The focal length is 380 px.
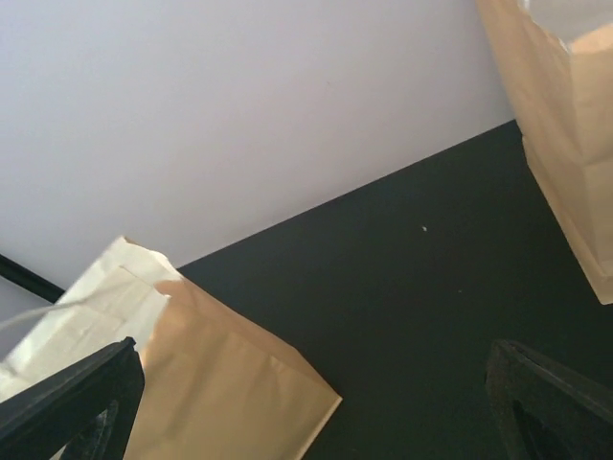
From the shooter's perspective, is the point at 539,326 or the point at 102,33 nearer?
the point at 539,326

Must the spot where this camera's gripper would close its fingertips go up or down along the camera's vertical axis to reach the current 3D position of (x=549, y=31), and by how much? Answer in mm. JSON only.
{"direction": "up", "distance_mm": 141}

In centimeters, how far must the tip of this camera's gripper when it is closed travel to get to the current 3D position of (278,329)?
46.0

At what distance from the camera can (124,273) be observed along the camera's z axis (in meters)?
0.32

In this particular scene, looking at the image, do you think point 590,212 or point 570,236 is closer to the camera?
point 590,212

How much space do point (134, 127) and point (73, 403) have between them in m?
0.58

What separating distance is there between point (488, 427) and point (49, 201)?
76.2 centimetres

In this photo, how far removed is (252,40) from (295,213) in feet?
1.00

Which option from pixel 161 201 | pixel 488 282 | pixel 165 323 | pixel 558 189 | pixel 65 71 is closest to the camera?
pixel 165 323

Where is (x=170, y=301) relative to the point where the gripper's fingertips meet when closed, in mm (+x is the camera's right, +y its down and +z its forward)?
(-87, 11, 142)

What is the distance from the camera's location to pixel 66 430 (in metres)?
0.07

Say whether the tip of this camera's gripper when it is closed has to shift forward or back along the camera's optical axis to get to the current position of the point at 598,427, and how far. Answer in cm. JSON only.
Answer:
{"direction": "back", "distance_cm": 3.6}

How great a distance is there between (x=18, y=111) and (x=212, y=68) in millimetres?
312

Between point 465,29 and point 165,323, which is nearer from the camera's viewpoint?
point 165,323

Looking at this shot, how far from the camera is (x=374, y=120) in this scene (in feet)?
1.80

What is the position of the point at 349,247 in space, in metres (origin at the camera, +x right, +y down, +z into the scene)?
(0.070, 0.025, 0.565)

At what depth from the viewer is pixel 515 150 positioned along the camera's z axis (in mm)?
504

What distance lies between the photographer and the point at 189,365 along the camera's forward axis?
0.25 metres

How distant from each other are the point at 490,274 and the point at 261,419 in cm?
28.7

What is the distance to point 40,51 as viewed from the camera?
0.49m

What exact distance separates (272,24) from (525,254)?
402 millimetres

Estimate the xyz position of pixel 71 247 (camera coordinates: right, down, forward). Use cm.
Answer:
(-48.3, 3.4, 77.6)

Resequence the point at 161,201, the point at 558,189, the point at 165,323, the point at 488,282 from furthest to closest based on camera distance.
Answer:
the point at 161,201 → the point at 488,282 → the point at 558,189 → the point at 165,323

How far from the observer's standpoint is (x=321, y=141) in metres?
0.58

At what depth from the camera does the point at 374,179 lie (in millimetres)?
629

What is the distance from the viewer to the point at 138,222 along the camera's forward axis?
717 mm

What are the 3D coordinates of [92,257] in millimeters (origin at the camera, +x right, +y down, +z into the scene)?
(-450, 56, 797)
